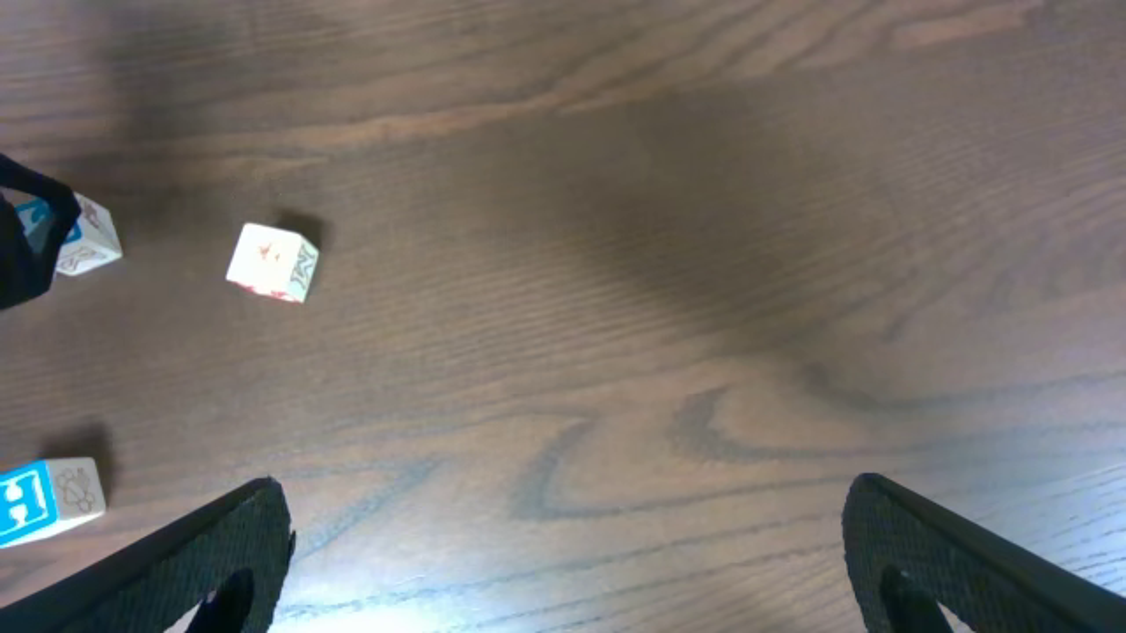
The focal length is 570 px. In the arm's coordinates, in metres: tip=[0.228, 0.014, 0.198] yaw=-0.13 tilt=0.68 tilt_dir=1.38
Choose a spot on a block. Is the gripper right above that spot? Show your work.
Block: pixel (271, 269)
Where the gripper would land: (538, 479)
Error right in the picture ≈ -0.135 m
Error up in the picture ≈ 0.100 m
Picture right, in the arm's axes = (cos(yaw), sin(yaw)) = (cos(-0.13), sin(-0.13)) = (0.992, -0.130)
Picture up, in the arm's axes = (-sin(yaw), cos(yaw)) = (0.130, 0.992)
Move = error right · picture right + error up · picture up = -0.135 · (0.992, -0.130) + 0.100 · (0.130, 0.992) = (-0.121, 0.117) m
New position = tip + move = (0.228, 0.014) + (-0.121, 0.117) = (0.107, 0.131) m
Length of the move = √((-0.121)² + 0.117²) = 0.168 m
Lined up (within 0.02 m)? 0.168 ≥ 0.02, so no
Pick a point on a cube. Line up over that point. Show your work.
Cube: pixel (92, 247)
Where the gripper would land: (538, 479)
Error right in the picture ≈ -0.229 m
Error up in the picture ≈ 0.112 m
Picture right, in the arm's axes = (cos(yaw), sin(yaw)) = (cos(-0.13), sin(-0.13)) = (0.992, -0.130)
Picture up, in the arm's axes = (-sin(yaw), cos(yaw)) = (0.130, 0.992)
Move = error right · picture right + error up · picture up = -0.229 · (0.992, -0.130) + 0.112 · (0.130, 0.992) = (-0.213, 0.141) m
New position = tip + move = (0.228, 0.014) + (-0.213, 0.141) = (0.015, 0.155) m
Length of the move = √((-0.213)² + 0.141²) = 0.255 m
Lined up before the move (within 0.02 m)? 0.255 ≥ 0.02, so no
